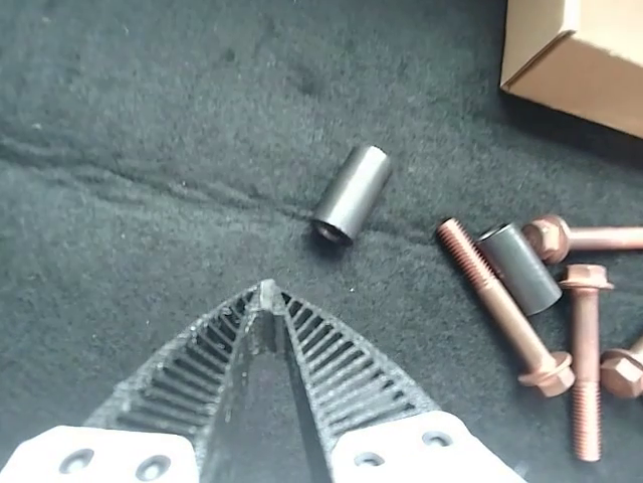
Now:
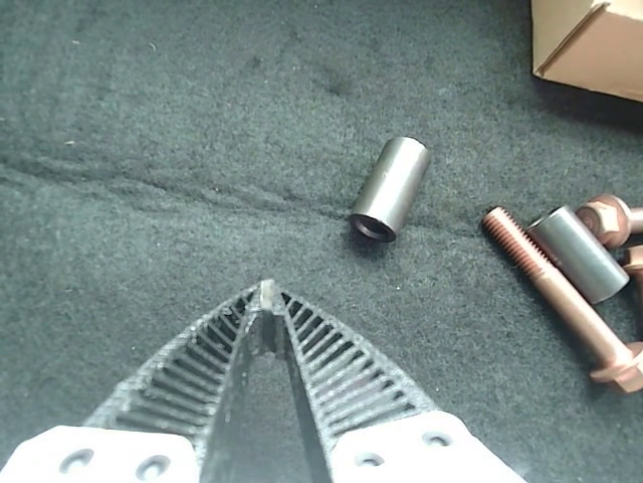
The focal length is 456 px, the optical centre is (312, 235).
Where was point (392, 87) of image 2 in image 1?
[364, 90]
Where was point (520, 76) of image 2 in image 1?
[488, 89]
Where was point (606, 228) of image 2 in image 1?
[547, 247]
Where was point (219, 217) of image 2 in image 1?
[185, 212]
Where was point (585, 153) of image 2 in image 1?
[538, 170]
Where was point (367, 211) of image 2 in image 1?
[328, 217]
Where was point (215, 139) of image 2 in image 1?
[185, 132]
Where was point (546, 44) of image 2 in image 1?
[515, 60]
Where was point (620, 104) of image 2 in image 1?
[578, 123]
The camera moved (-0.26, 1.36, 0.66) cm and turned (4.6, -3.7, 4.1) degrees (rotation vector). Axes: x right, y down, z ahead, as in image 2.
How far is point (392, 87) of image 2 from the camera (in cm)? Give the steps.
Same point in image 1: (364, 90)
Lens distortion: small
Without the rotation = (364, 90) rotated by (-4.6, 3.7, -4.1) degrees = (383, 124)
Shift in y = 124 - 87 = 37 px
Pixels from centre = 124 - 235 = -111 px
Depth = (focal length * move down - pixels from centre * move ahead) / shift = (456 * 1.36 - (-111) * 0.66) / 37 = (620.16 - (-73.26)) / 37 = 693.42 / 37 = 18.7 cm
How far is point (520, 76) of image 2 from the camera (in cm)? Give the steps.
Same point in image 1: (488, 89)
Lens distortion: small
Without the rotation = (488, 89) rotated by (-4.6, 3.7, -4.1) degrees = (508, 112)
Shift in y = 112 - 76 = 36 px
Pixels from centre = 112 - 235 = -123 px
Depth = (focal length * move down - pixels from centre * move ahead) / shift = (456 * 1.36 - (-123) * 0.66) / 36 = (620.16 - (-81.18)) / 36 = 701.34 / 36 = 19.5 cm
